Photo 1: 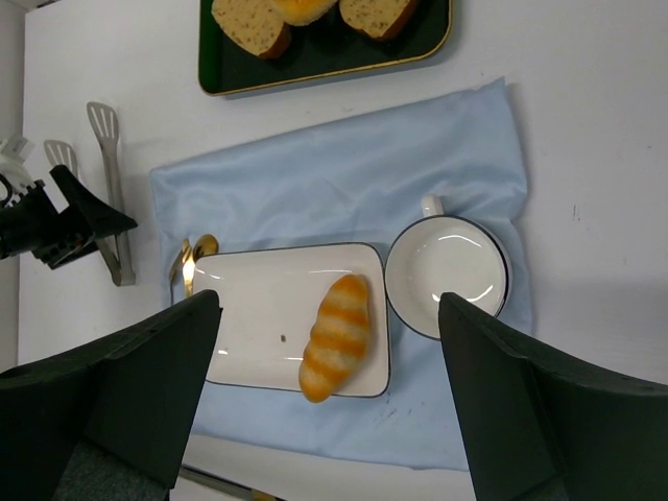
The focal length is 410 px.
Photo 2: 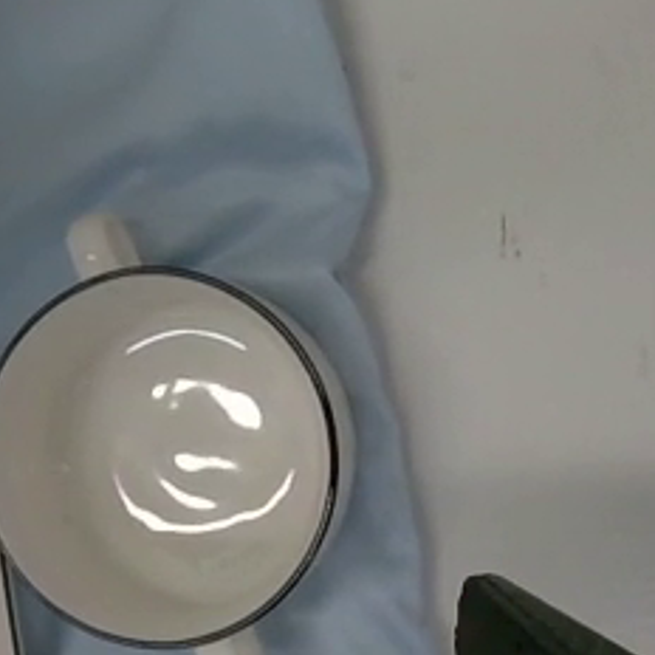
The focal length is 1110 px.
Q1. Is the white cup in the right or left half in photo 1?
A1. Right

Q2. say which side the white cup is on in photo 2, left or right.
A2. Left

